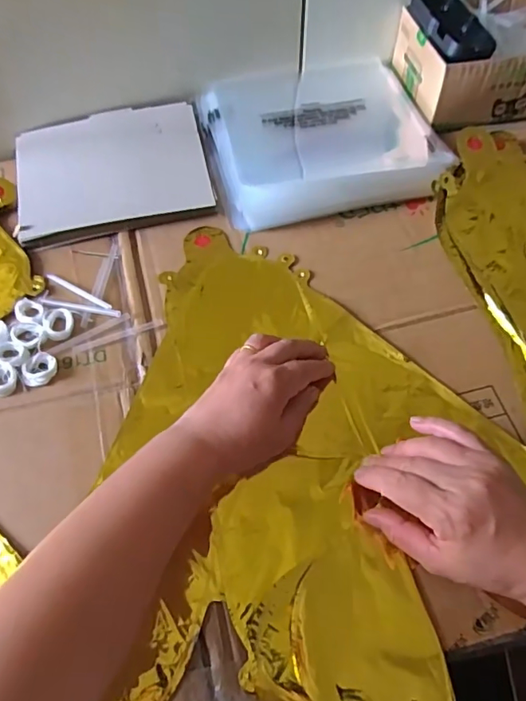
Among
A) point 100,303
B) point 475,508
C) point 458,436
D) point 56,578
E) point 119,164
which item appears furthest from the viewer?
point 119,164

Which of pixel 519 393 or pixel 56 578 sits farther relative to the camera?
pixel 519 393

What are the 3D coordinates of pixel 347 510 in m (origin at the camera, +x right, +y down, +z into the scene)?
(0.061, 0.118, 0.370)

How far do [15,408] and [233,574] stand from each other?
8.93 inches

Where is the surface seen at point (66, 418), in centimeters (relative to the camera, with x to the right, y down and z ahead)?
(-16.2, 5.7, 41.3)

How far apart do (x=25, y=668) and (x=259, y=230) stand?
1.372 feet

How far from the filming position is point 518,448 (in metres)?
0.39

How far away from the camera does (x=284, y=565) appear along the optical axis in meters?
0.35

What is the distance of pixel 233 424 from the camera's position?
34.4 centimetres

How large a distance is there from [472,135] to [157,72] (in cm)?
35.6

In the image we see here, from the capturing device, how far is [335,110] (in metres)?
0.60

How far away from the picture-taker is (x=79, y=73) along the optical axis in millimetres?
601

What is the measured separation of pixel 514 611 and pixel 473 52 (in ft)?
1.68

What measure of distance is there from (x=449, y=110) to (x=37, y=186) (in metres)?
0.45

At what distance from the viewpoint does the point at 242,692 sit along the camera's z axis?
0.31 m

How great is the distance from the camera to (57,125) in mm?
618

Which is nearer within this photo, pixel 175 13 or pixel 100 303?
pixel 100 303

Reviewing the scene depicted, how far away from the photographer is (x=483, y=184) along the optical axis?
53.7 cm

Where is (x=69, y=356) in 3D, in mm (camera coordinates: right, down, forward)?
(-169, 6, 444)

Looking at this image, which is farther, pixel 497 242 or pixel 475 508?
pixel 497 242

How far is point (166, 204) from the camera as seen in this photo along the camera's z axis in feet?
1.77

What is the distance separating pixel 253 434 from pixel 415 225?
0.962 feet

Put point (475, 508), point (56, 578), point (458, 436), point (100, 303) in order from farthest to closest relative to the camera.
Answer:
point (100, 303), point (458, 436), point (475, 508), point (56, 578)
